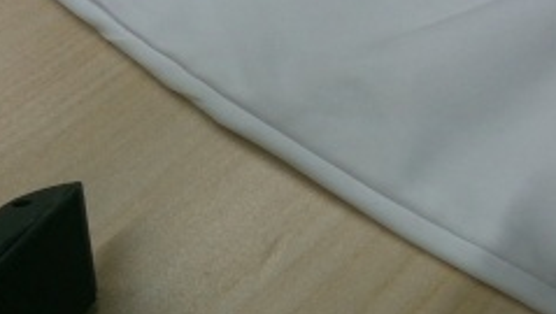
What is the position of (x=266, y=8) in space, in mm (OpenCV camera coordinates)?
(-3, -40, 137)

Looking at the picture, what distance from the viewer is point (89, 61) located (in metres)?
0.13

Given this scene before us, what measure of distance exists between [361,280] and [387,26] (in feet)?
0.22

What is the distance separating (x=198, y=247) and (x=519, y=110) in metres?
0.08

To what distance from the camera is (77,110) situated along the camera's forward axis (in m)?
0.12

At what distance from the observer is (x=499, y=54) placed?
0.419ft

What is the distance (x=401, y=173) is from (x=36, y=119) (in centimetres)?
8.7

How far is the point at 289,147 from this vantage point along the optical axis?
0.383 ft

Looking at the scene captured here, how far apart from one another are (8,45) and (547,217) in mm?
138

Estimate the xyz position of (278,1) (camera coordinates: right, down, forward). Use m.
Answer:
(0.000, -0.043, 0.139)

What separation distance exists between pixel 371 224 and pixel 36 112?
0.08 metres

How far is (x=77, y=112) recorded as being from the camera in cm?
12.3

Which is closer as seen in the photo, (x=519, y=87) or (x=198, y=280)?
(x=198, y=280)

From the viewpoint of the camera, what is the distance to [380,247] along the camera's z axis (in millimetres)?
106

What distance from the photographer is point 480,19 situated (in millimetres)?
133

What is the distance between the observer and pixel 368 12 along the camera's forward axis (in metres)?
0.14

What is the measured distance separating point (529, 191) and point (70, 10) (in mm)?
125

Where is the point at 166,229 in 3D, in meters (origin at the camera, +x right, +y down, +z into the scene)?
(-0.024, 0.015, 0.108)

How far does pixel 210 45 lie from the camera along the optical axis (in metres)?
0.13

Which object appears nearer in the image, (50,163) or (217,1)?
(50,163)
